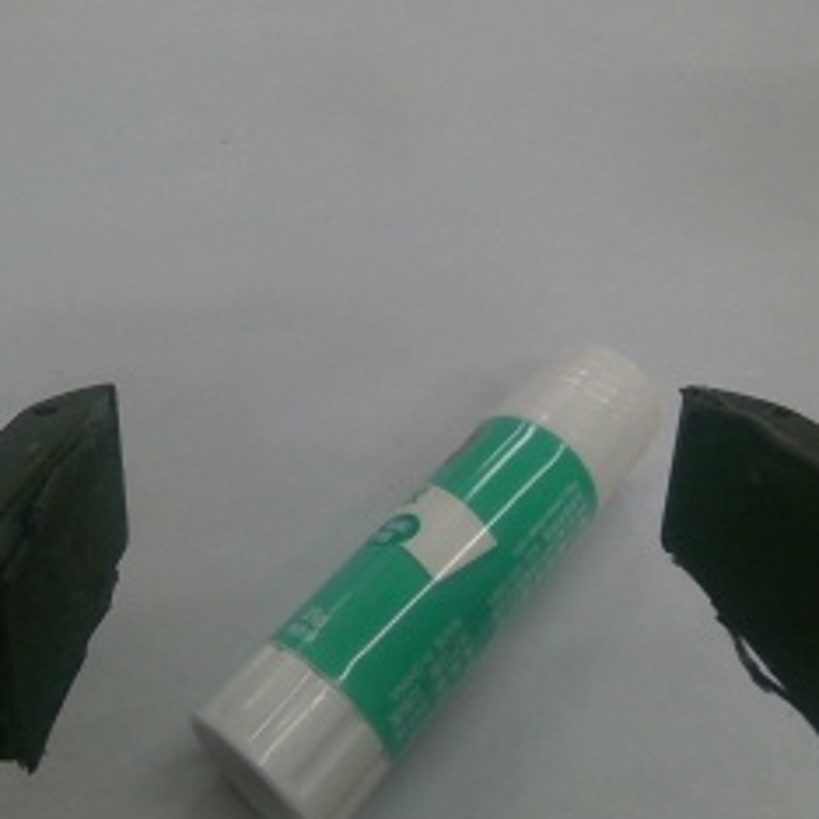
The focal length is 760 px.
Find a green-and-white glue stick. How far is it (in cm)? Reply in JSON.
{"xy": [435, 586], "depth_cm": 11.1}
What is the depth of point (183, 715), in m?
0.121
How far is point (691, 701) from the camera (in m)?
0.132
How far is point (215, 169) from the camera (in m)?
0.195
